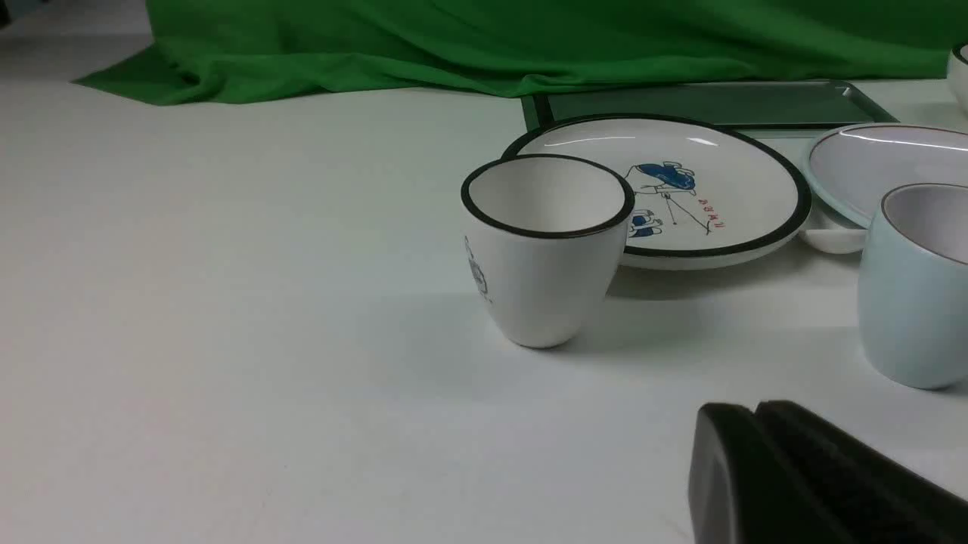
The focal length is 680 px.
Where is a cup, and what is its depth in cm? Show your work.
Position in the image: (915, 283)
Edge pixels: (912, 184), (912, 387)
Size in pixels = 387 - 184 = 203 px
Actual size ~ 9.1 cm
Depth = focal length * actual size / size in pixels = 680 * 9.1 / 203 = 30.5 cm
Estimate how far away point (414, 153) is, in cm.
50.2
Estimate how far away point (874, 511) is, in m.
0.089
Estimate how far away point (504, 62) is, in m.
0.591
